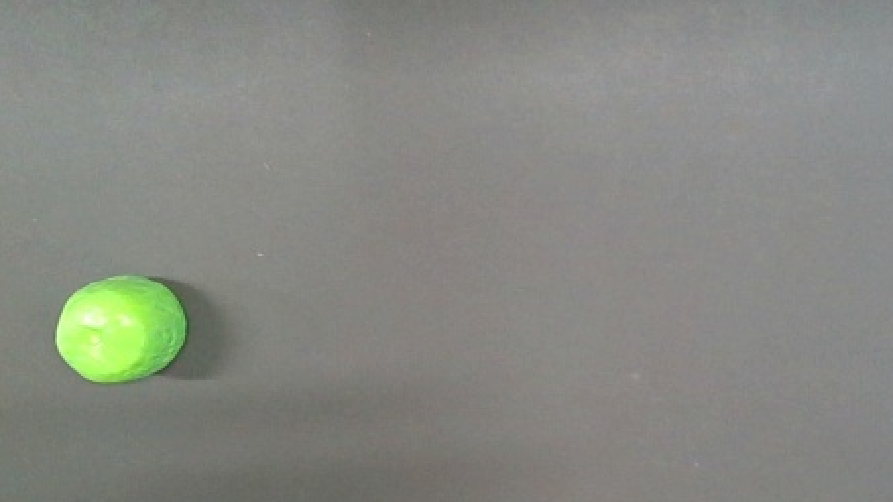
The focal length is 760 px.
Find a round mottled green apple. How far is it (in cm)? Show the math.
Pixel: (122, 325)
Opposite edges: (120, 276), (120, 380)
Size in pixels = 380 - 276 = 104 px
True size ≈ 7.3 cm
Distance from the camera = focal length × true size / size in pixels = 760 × 7.3 / 104 = 53.3 cm
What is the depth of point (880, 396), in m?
0.578
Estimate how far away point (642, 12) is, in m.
0.518
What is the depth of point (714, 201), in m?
0.546
